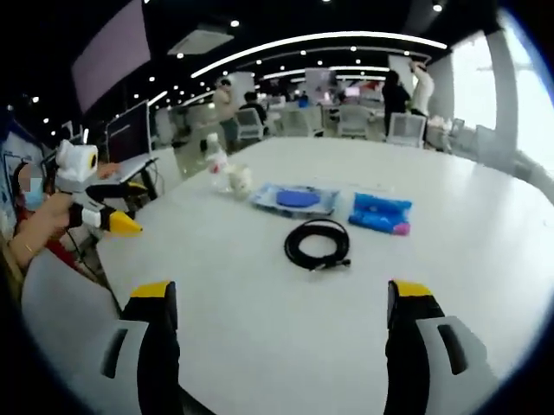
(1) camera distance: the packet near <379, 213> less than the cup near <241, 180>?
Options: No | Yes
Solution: Yes
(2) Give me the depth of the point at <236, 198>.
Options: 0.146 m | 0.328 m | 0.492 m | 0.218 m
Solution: 0.492 m
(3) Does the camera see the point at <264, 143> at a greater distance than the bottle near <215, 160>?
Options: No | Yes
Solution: Yes
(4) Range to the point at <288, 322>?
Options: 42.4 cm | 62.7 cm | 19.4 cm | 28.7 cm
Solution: 19.4 cm
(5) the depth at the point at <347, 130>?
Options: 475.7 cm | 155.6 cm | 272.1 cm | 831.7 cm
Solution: 272.1 cm
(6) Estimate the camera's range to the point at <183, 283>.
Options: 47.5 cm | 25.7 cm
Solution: 25.7 cm
